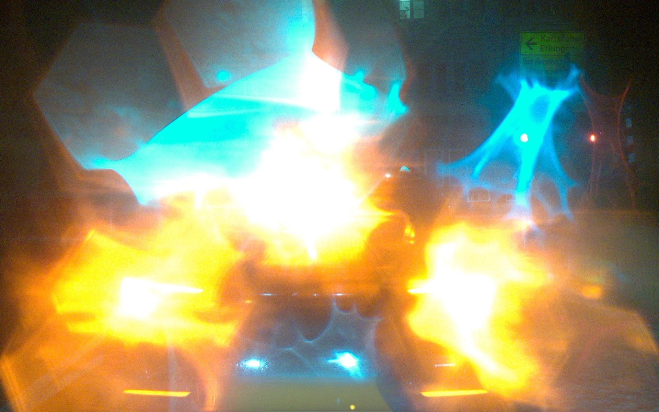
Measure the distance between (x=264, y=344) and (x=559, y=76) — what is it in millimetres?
22527

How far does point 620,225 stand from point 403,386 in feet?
31.9

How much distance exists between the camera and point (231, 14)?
5038 centimetres

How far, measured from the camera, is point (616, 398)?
7.85 m

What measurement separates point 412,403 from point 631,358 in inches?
203

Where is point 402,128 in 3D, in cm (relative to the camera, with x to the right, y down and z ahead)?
(315, -305, 4914)

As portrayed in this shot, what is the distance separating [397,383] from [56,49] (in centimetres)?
6795

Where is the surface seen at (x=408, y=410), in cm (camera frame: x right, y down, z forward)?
(32, 82, 469)

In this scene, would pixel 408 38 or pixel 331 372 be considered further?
pixel 408 38

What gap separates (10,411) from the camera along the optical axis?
7998 millimetres

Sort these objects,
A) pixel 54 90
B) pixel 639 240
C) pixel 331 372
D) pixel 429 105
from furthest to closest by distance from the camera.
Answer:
1. pixel 54 90
2. pixel 429 105
3. pixel 639 240
4. pixel 331 372

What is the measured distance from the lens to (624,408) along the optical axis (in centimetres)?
745

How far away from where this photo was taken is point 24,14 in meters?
69.6

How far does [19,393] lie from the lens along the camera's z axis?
8.61 m

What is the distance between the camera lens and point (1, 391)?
881 cm

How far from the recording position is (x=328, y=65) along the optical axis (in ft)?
163

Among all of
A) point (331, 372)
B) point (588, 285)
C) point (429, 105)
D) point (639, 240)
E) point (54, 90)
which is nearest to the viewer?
point (331, 372)

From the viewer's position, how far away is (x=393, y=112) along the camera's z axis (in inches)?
1933

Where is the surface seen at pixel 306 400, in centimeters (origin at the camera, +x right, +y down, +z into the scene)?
(-8, 78, 464)

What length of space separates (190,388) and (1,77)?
215ft

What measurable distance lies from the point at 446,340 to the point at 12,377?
18.6 ft

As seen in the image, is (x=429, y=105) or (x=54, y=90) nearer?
(x=429, y=105)

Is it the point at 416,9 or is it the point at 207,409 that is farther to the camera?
the point at 416,9
